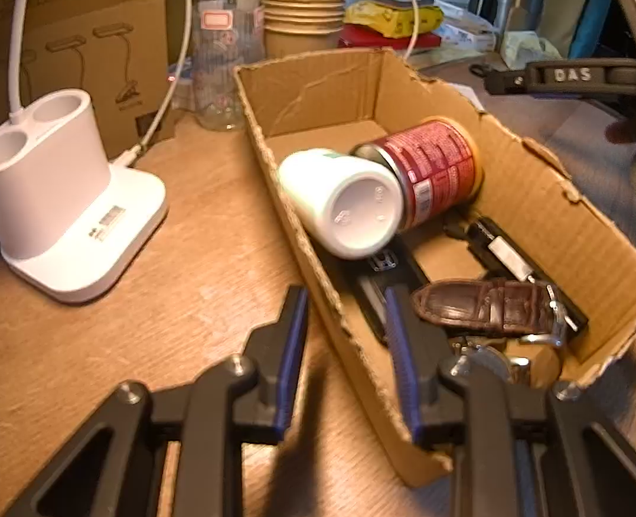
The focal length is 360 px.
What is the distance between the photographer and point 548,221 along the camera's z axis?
158mm

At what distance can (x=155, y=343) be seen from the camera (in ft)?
0.51

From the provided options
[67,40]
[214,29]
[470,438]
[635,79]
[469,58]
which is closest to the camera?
[470,438]

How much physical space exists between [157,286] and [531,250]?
20.1 centimetres

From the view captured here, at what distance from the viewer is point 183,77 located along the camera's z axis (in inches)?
11.41

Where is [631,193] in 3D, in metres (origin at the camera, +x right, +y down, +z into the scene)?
(0.326, -0.054, 0.267)

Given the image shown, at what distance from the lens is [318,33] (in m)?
0.25

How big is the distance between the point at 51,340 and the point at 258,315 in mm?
113

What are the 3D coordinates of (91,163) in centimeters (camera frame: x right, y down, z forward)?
(-14.0, -5.3, 18.5)

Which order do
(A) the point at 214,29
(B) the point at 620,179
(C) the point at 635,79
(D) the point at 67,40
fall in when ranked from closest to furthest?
(C) the point at 635,79
(D) the point at 67,40
(A) the point at 214,29
(B) the point at 620,179

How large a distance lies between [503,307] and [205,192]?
193 millimetres

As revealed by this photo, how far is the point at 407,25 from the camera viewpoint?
39.0 centimetres

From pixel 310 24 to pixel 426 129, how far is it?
0.14 metres

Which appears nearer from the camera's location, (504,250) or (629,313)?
(629,313)

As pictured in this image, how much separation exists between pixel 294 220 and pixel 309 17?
0.644 ft

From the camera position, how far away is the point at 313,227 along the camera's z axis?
0.15 metres

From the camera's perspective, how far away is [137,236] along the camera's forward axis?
0.18 meters

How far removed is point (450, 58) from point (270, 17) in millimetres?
335

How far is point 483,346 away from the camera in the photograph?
0.324ft

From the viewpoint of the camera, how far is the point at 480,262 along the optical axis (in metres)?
0.20

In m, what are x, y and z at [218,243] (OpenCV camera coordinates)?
(-0.057, -0.008, 0.201)

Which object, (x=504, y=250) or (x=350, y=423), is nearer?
(x=350, y=423)

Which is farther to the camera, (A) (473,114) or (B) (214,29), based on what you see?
(B) (214,29)
